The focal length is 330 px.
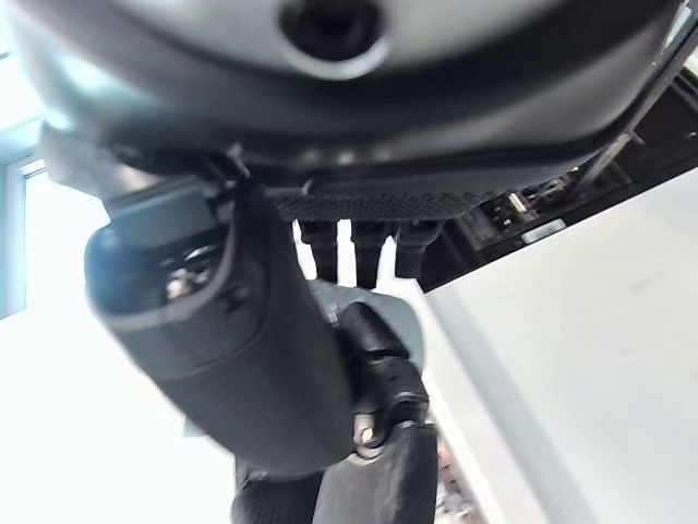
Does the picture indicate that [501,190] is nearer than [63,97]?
No

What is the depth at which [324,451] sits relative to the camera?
3.42 inches

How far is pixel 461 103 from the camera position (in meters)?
0.05

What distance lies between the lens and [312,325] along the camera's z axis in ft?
0.23

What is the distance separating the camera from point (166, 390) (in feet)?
0.20

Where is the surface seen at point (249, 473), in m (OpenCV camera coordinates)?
(-0.043, 0.087, 0.144)

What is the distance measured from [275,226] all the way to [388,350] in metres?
0.07

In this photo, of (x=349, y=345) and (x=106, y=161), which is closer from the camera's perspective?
(x=106, y=161)

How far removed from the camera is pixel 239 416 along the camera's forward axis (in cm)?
6.8

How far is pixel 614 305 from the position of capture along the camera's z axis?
0.41m

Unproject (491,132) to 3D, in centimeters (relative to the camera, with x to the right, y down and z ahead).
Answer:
(2.3, -2.2, 5.2)

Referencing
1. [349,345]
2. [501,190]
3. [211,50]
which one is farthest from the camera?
[349,345]

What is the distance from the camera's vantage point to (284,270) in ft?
0.20

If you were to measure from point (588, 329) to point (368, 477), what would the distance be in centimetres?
40.6

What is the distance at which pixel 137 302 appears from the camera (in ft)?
0.17

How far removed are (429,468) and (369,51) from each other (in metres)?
0.12

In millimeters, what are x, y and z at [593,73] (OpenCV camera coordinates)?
(36, -29, 48)

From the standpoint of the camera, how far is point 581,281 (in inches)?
16.58

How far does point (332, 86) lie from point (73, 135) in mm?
38

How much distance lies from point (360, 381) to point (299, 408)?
0.04 meters

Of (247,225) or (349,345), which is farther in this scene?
(349,345)

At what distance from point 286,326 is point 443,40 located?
0.168 feet

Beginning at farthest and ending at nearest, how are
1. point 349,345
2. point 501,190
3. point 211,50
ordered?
1. point 349,345
2. point 501,190
3. point 211,50
